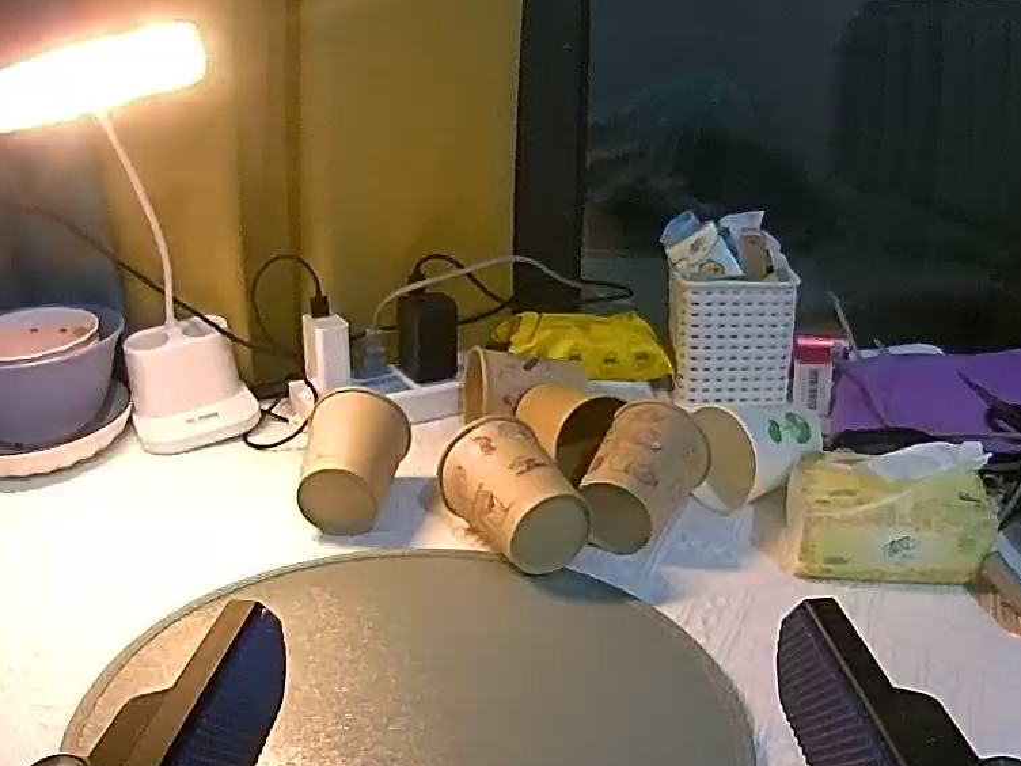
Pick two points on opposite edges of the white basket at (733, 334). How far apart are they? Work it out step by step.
Real size ~ 10.2 cm
Edge pixels: (671, 339), (793, 337)
Size in the image = sqrt((793 - 671)**2 + (339 - 337)**2) = 122 px
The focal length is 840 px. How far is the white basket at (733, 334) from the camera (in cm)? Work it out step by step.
Distance = focal length * real size / size in the image = 840 * 10.2 / 122 = 70.2 cm
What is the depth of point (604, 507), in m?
0.491
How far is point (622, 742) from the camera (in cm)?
35.1
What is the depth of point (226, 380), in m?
0.671
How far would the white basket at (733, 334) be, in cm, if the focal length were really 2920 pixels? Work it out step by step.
Distance = focal length * real size / size in the image = 2920 * 10.2 / 122 = 244.1 cm
